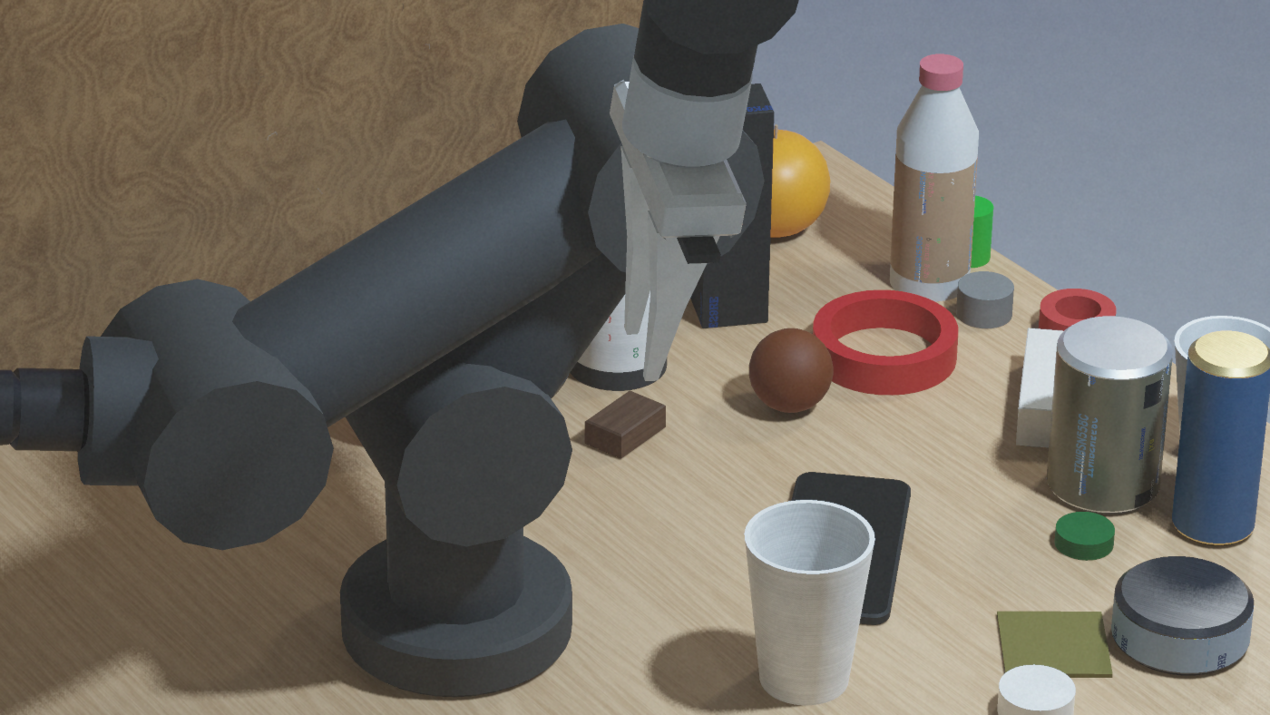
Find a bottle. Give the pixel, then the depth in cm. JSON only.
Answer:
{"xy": [934, 185], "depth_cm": 262.6}

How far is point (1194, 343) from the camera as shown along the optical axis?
237.6 centimetres

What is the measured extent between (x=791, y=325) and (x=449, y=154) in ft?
1.191

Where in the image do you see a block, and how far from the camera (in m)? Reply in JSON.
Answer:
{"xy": [625, 424], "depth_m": 2.500}

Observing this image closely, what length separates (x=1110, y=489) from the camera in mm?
2434

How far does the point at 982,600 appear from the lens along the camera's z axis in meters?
2.367

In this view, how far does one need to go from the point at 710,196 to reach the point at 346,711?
0.527 m

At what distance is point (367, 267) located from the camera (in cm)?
212.7

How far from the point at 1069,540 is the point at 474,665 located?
40.3cm

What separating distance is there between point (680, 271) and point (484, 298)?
242 mm

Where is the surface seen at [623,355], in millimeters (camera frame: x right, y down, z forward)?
(-8, -2, 2557)

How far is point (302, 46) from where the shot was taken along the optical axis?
274.4cm

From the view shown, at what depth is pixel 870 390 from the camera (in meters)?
2.569

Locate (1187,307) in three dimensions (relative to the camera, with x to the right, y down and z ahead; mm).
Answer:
(571, -52, 3909)

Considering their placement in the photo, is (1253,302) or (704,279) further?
(1253,302)

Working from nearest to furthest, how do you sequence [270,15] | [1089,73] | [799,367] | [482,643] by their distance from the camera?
[482,643], [799,367], [270,15], [1089,73]

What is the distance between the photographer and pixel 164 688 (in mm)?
2283

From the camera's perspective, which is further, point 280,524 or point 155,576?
point 155,576

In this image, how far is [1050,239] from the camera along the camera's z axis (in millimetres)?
4025
